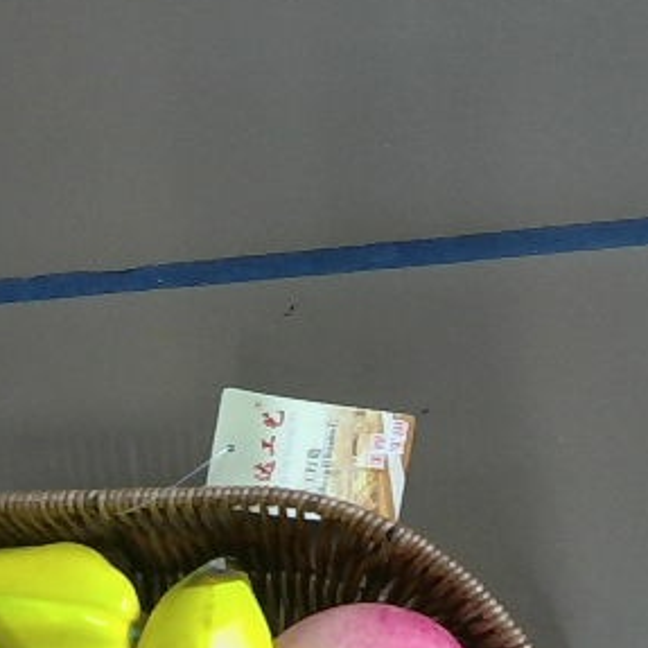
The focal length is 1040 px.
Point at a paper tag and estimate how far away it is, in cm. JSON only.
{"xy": [344, 452], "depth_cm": 38.3}
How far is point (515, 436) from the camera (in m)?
0.389
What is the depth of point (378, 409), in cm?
39.7
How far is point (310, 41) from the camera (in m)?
0.405
